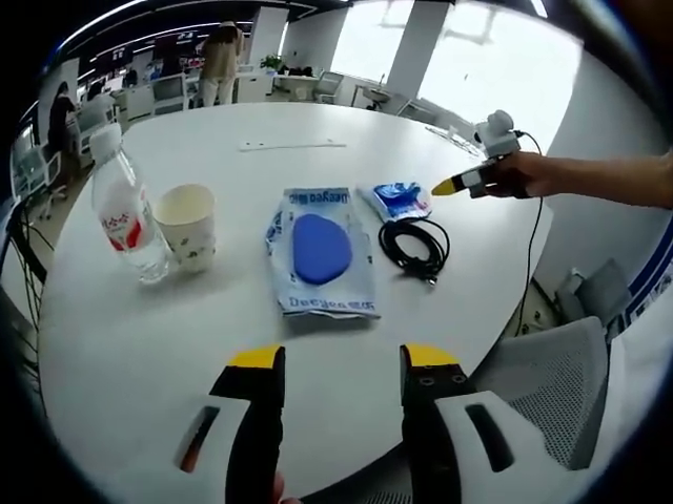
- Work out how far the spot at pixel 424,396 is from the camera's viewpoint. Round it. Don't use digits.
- Six centimetres
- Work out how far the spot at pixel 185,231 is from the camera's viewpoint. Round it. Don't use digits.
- Sixteen centimetres
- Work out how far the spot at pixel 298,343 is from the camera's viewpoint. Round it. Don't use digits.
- Nineteen centimetres
